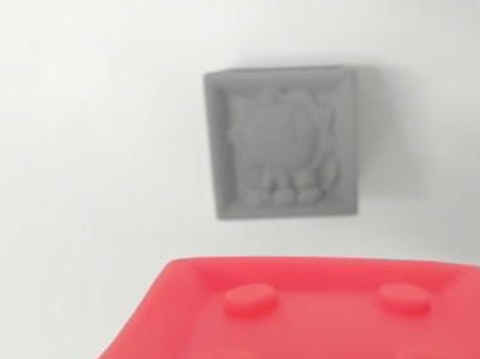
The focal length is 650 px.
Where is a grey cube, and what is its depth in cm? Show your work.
Location: (280, 122)
Edge pixels: (279, 68), (284, 216)
Span in the image = √((284 − 279)² + (216 − 68)²) = 148 px
True span ≈ 5.4 cm
Distance from the camera = focal length × true span / span in the image = 650 × 5.4 / 148 = 23.7 cm
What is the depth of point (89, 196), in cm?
29.8
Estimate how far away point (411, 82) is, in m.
0.281
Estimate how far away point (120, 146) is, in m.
0.291
